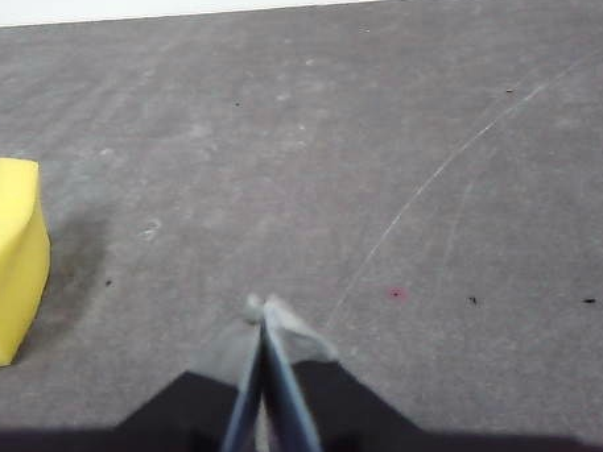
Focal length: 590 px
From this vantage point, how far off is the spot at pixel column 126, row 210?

0.398 m

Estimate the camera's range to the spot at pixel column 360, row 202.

0.383 m

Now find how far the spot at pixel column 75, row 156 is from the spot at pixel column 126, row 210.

0.104 m

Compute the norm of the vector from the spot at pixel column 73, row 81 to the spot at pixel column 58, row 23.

0.247 m

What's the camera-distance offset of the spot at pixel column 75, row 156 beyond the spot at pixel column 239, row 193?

0.064 m

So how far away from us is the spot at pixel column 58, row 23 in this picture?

0.795 m

